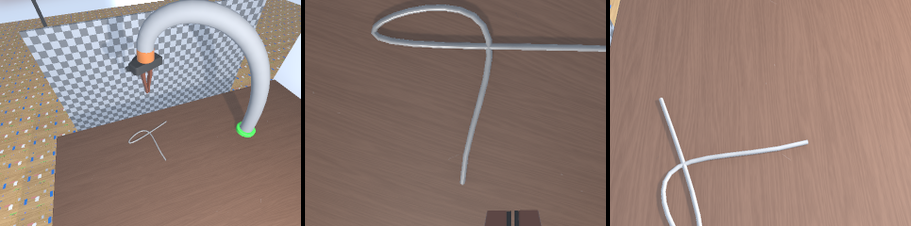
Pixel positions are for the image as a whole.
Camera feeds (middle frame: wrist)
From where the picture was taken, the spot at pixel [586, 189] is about 0.41 m away.
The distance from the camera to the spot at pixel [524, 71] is 0.35 m.
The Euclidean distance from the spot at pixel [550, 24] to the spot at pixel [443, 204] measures 0.27 m.
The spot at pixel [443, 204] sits 0.45 m from the camera.
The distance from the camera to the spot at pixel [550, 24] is 0.32 m.
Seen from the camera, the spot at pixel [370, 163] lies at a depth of 0.44 m.
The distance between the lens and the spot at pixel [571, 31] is 0.32 m.
